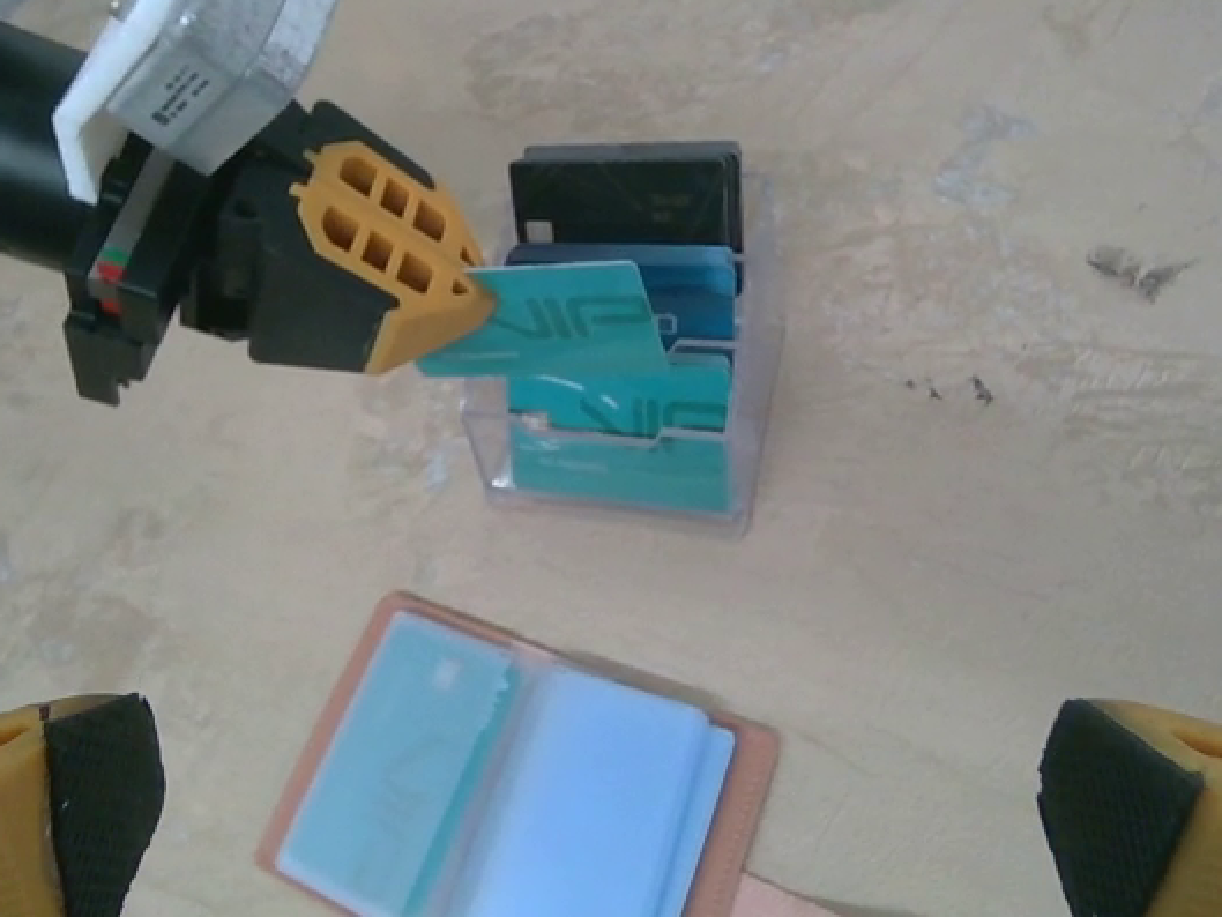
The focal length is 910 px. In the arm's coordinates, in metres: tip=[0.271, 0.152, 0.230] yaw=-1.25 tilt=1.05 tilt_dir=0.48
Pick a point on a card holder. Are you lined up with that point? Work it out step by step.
Card holder: pixel (527, 800)
Where the gripper would land, going straight down: (795, 899)
Error right in the picture: about -0.083 m
Error up in the picture: about 0.030 m
Picture right, in the arm's axes = (cos(yaw), sin(yaw)) = (cos(-1.25), sin(-1.25)) = (0.315, -0.949)
Picture up, in the arm's axes = (-sin(yaw), cos(yaw)) = (0.949, 0.315)
Move = error right * picture right + error up * picture up = -0.083 * (0.315, -0.949) + 0.030 * (0.949, 0.315) = (0.002, 0.088) m
New position = tip + move = (0.271, 0.152) + (0.002, 0.088) = (0.273, 0.240) m
Length of the move = sqrt(0.002^2 + 0.088^2) = 0.088 m
Lined up (within 0.02 m)? 0.088 >= 0.02, so no
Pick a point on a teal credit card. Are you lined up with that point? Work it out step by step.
Teal credit card: pixel (560, 338)
Where the gripper would land, going straight down: (795, 899)
Error right in the picture: about -0.048 m
Error up in the picture: about 0.153 m
Picture right, in the arm's axes = (cos(yaw), sin(yaw)) = (cos(-1.25), sin(-1.25)) = (0.315, -0.949)
Picture up, in the arm's axes = (-sin(yaw), cos(yaw)) = (0.949, 0.315)
Move = error right * picture right + error up * picture up = -0.048 * (0.315, -0.949) + 0.153 * (0.949, 0.315) = (0.130, 0.094) m
New position = tip + move = (0.271, 0.152) + (0.130, 0.094) = (0.401, 0.246) m
Length of the move = sqrt(0.130^2 + 0.094^2) = 0.160 m
Lined up (within 0.02 m)? 0.160 >= 0.02, so no
